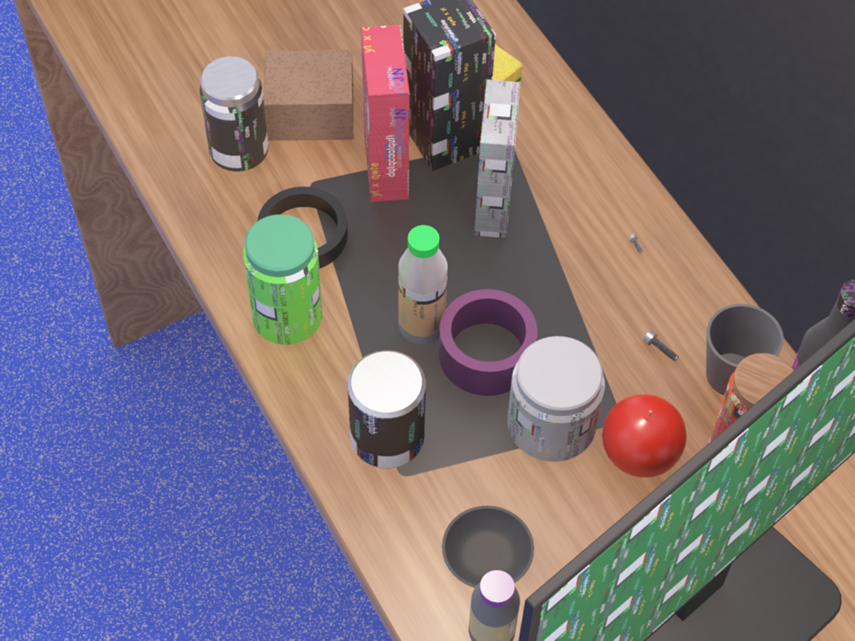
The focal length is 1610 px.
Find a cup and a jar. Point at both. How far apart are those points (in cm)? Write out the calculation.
Cup: at (738, 340), depth: about 165.3 cm
Jar: at (283, 279), depth: about 156.9 cm
Gap in the image plane: about 46.3 cm
Depth gap = 165.3 - 156.9 = 8.4 cm
Distance = sqrt(gap in the image plane^2 + depth gap^2) = sqrt(46.3^2 + 8.4^2) = 47.1 cm
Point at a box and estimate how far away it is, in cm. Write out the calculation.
Pixel: (496, 157)
Opposite edges: (480, 157), (513, 160)
Size in pixels = sqrt((513 - 480)^2 + (160 - 157)^2) = 33 px
Physical size: about 3.4 cm
Distance = focal length * physical size / size in pixels = 1610 * 3.4 / 33 = 165.9 cm
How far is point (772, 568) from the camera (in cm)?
153.3
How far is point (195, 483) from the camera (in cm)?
251.1
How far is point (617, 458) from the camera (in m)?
1.556
